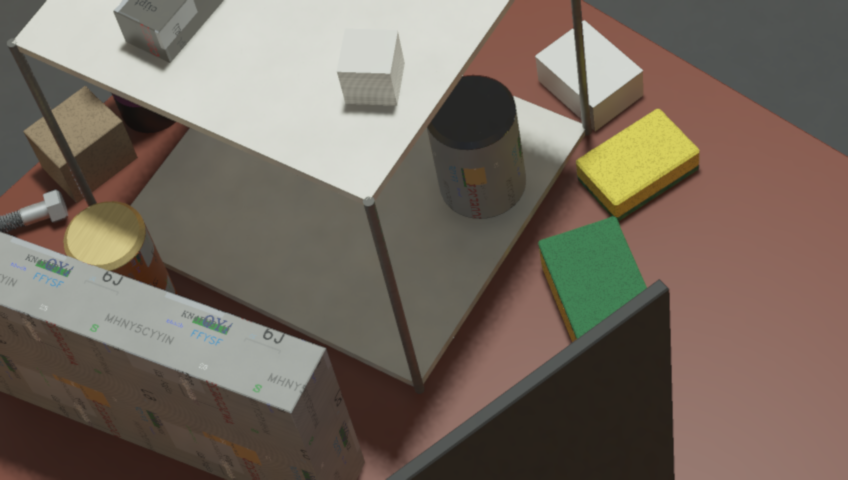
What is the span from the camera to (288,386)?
131.1 cm

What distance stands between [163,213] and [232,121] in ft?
1.03

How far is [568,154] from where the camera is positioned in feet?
5.26

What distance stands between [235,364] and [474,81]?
338mm

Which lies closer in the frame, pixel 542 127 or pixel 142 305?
pixel 142 305

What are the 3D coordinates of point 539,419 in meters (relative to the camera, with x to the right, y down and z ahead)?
(0.060, 0.093, 0.968)

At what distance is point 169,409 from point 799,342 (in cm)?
49.8

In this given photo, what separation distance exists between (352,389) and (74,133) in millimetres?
339

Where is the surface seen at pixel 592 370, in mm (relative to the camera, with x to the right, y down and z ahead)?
(87, 67, 968)

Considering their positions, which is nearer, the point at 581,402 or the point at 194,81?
the point at 581,402

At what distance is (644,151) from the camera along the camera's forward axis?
1.57 meters

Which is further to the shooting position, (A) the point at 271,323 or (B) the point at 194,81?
(A) the point at 271,323

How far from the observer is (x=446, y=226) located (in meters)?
1.58

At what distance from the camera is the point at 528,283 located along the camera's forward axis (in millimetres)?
1551

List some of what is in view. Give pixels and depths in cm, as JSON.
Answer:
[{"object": "can", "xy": [478, 148], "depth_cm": 148.9}]

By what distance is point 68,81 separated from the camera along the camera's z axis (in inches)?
107.85

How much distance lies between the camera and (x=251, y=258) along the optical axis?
1.59 m

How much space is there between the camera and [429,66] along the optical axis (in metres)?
1.33
